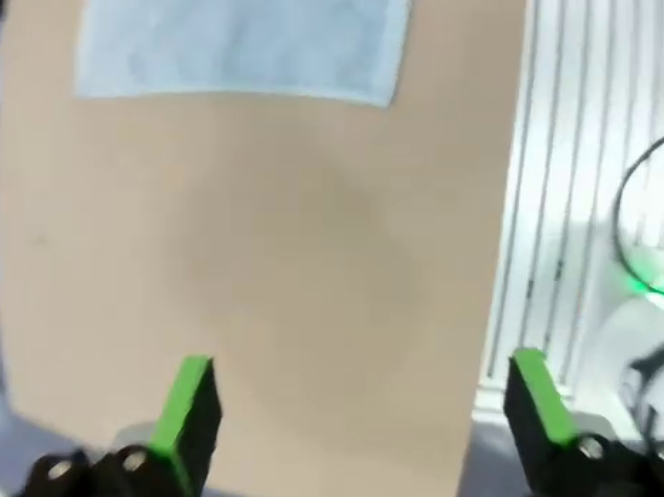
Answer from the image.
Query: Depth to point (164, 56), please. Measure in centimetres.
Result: 46.4 cm
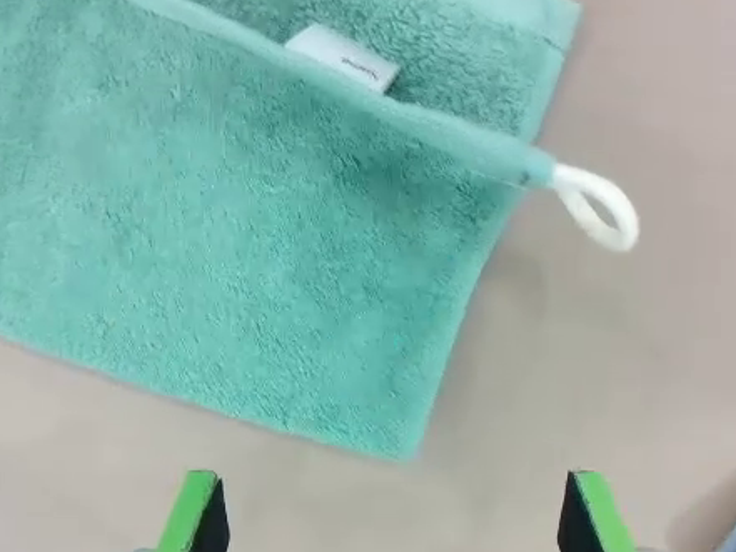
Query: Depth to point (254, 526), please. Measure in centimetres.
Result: 24.3 cm
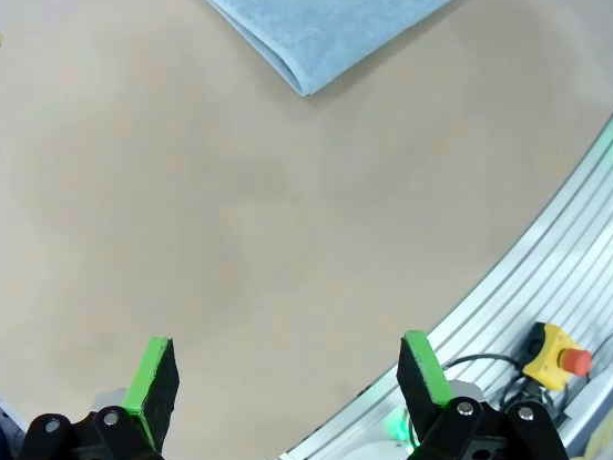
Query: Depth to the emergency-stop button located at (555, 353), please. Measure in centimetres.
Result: 47.3 cm
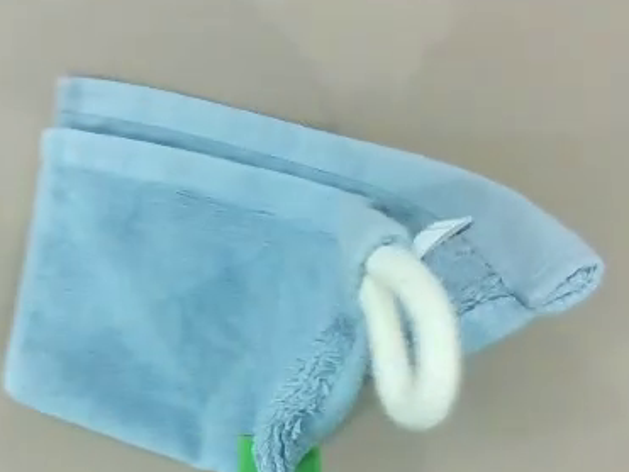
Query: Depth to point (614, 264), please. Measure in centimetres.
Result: 31.1 cm
